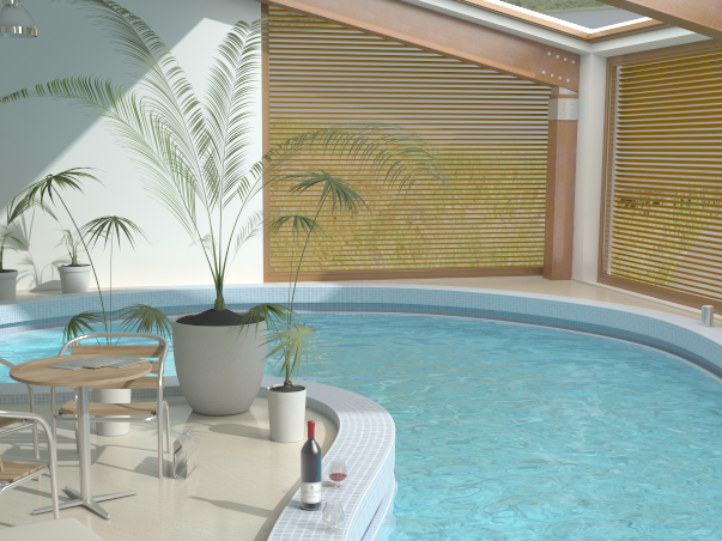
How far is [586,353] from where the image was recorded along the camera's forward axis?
10899 millimetres

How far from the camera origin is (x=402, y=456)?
23.6 ft

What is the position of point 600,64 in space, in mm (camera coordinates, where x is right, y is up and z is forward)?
(3169, 2728, 14332)

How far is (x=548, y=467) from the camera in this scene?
697 centimetres

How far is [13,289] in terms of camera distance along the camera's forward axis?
12.5 metres

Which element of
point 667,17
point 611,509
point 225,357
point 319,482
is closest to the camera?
point 319,482

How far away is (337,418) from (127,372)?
208cm

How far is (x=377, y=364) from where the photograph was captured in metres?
10.3

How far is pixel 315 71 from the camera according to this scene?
1454 centimetres

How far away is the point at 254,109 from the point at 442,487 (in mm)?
8361

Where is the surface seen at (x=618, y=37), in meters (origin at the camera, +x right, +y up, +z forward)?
(3.21, 2.90, 13.53)

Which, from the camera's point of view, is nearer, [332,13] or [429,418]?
[429,418]

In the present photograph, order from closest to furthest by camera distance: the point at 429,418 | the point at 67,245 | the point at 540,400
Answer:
the point at 429,418, the point at 540,400, the point at 67,245

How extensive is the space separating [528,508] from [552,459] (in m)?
1.05

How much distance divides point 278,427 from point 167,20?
8.32 meters

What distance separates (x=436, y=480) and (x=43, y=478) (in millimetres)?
2406

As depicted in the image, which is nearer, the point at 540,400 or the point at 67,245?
the point at 540,400

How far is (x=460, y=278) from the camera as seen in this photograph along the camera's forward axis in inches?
585

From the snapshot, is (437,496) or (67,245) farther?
(67,245)

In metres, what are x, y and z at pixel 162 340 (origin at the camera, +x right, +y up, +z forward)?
(-1.16, -0.41, 6.15)

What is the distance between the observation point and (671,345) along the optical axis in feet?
36.1

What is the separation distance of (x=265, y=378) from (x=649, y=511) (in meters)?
3.11

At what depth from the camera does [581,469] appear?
6.92m
